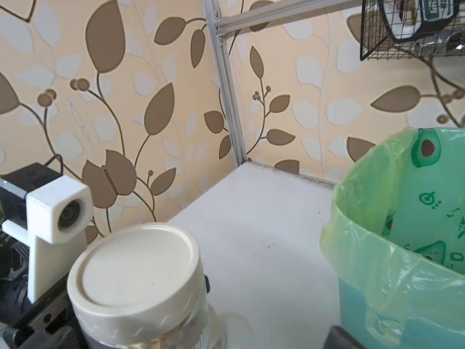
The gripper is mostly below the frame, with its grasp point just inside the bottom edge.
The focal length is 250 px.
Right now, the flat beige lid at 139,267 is 6.6 cm from the gripper tips.
